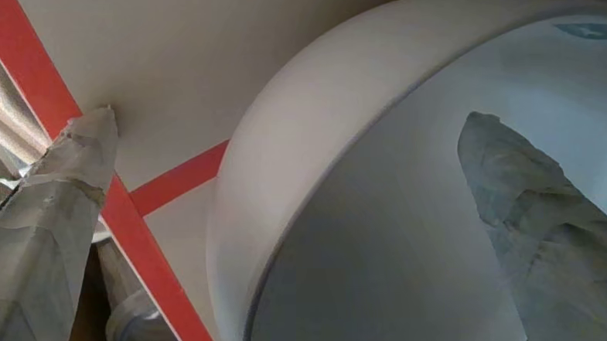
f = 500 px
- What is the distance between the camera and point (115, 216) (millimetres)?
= 145
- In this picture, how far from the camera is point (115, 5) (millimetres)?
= 116
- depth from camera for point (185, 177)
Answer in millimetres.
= 151
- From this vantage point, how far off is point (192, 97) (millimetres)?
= 139
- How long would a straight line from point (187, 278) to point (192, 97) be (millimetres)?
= 67
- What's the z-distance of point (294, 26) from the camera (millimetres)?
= 144
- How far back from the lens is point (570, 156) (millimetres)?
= 156
